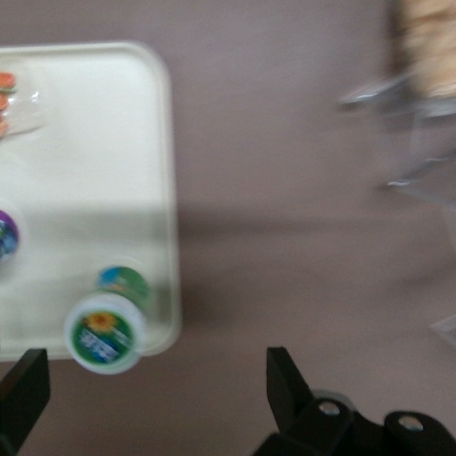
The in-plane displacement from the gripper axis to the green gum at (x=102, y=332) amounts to 4.6 cm left and 3.4 cm down.
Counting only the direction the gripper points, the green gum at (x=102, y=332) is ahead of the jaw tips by 9.6 cm.
